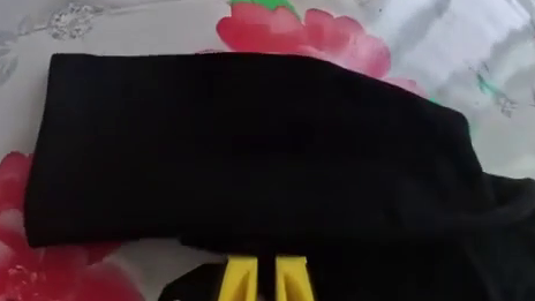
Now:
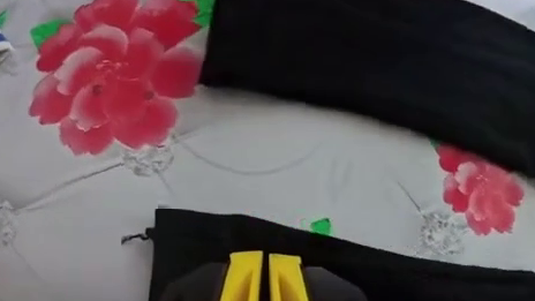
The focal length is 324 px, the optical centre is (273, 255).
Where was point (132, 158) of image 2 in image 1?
out of view
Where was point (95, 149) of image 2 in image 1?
out of view
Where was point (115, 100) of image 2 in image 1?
out of view
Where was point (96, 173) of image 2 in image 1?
out of view
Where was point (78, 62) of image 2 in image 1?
out of view
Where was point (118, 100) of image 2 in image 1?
out of view
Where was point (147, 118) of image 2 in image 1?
out of view
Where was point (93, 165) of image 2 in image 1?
out of view
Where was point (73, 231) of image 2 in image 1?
out of view
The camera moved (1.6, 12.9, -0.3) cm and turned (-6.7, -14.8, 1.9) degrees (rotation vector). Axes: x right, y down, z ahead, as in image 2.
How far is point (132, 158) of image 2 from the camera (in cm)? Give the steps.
In image 1: out of view, so can't triangulate
Estimated depth ~ 19.3 cm
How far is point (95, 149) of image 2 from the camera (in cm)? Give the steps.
In image 1: out of view, so can't triangulate
Estimated depth ~ 19.0 cm
